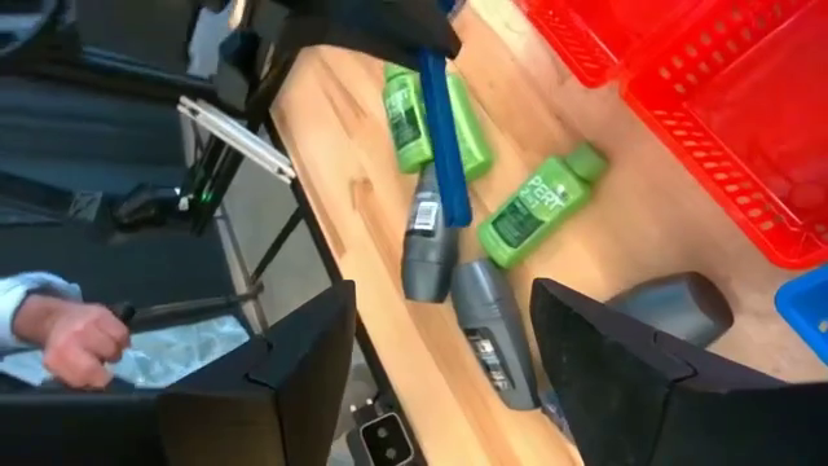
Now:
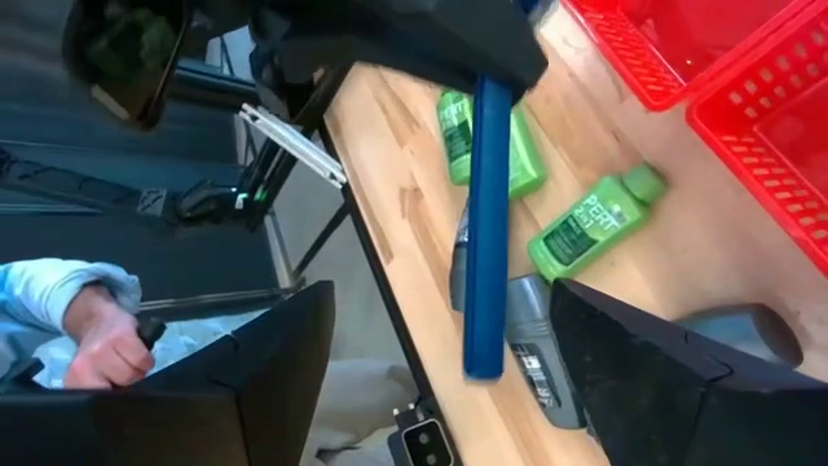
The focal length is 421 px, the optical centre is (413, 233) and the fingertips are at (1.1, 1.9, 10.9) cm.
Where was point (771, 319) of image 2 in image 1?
[704, 285]
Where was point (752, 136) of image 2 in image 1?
[682, 111]
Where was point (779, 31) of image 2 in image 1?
[698, 8]
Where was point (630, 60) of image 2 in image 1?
[567, 39]
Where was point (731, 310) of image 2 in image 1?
[668, 280]
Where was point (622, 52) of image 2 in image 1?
[560, 32]
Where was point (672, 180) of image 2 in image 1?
[611, 157]
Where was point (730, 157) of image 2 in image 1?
[661, 129]
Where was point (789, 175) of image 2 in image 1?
[718, 149]
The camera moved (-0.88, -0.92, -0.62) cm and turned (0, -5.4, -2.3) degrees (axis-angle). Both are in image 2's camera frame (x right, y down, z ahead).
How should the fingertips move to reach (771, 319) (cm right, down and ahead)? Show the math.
Same point in image 1: (704, 285)
Lens distortion: small
Without the rotation = (704, 285) rotated by (0, 5.4, 2.3) degrees = (764, 302)
Shift in y = 302 - 319 = -17 px
Pixels from centre = 302 - 233 = 69 px
Depth = (focal length × move down - pixels from centre × move ahead) / shift = (421 × (-0.92) - 69 × (-0.62)) / (-17) = (-387.32 - (-42.78)) / (-17) = -344.54 / (-17) = 20.3 cm
Right of the camera ≈ 17.6 cm
Down from the camera ≈ 4.2 cm
From the fingertips = (right, down, depth) - fingertips = (17.6, 4.2, 20.3) - (1.1, 1.9, 10.9) = (16.5, 2.3, 9.4) cm
Between the fingers? no
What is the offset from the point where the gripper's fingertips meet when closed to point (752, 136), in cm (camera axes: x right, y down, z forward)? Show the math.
Same point in image 1: (682, 111)
Lens distortion: small
Without the rotation = (682, 111) rotated by (0, 5.4, 2.3) degrees = (747, 115)
Shift in y = 115 - 136 = -21 px
Pixels from centre = 115 - 233 = -118 px
Depth = (focal length × move down - pixels from centre × move ahead) / shift = (421 × (-0.92) - (-118) × (-0.62)) / (-21) = (-387.32 - 73.16) / (-21) = -460.48 / (-21) = 21.9 cm
Right of the camera ≈ 17.9 cm
Down from the camera ≈ -5.1 cm
From the fingertips = (right, down, depth) - fingertips = (17.9, -5.1, 21.9) - (1.1, 1.9, 10.9) = (16.8, -7.0, 11.0) cm
Between the fingers? no
